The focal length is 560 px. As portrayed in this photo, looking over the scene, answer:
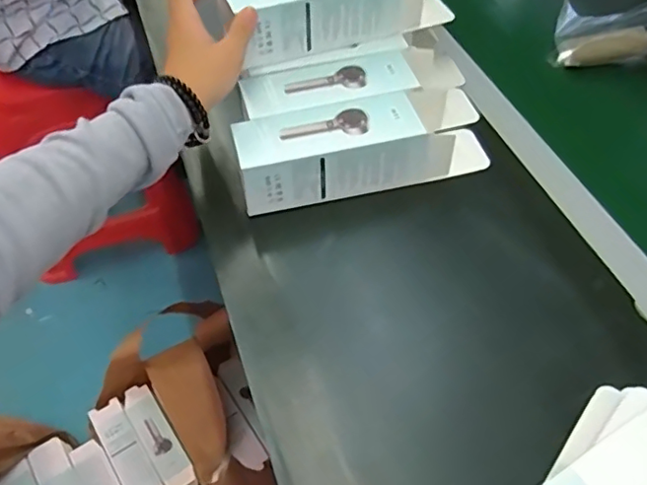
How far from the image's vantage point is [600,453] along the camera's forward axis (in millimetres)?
336

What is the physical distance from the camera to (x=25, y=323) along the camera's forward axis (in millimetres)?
1274

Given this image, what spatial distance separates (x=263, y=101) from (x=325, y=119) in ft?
0.205

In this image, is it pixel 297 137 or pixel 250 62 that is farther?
pixel 250 62

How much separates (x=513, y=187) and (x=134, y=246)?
3.337 ft

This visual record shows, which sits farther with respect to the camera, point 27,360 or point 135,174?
point 27,360

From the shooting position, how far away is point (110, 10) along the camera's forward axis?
986 mm

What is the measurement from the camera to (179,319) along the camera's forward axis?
1115 millimetres

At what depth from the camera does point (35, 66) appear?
986mm

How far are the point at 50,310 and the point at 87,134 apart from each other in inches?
41.05

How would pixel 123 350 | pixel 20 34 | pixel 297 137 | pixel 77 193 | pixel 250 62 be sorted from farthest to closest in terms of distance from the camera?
1. pixel 123 350
2. pixel 20 34
3. pixel 250 62
4. pixel 297 137
5. pixel 77 193

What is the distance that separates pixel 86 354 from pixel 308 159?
3.492 feet

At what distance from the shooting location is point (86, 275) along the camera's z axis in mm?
1317

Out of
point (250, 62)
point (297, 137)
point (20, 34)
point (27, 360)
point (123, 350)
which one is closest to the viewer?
point (297, 137)

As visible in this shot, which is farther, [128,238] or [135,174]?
[128,238]

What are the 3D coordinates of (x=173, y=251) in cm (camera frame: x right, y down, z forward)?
(-35.8, 2.2, 134.2)

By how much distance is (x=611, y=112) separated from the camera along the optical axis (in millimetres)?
777

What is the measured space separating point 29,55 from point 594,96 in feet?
2.969

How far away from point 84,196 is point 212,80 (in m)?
0.149

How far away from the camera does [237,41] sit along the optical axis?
471 millimetres

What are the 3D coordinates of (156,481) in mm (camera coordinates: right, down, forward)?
(-296, 424, 1001)

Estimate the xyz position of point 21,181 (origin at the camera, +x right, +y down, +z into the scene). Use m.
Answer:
(-0.189, -0.038, 0.353)

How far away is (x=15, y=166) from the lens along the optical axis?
0.358 meters
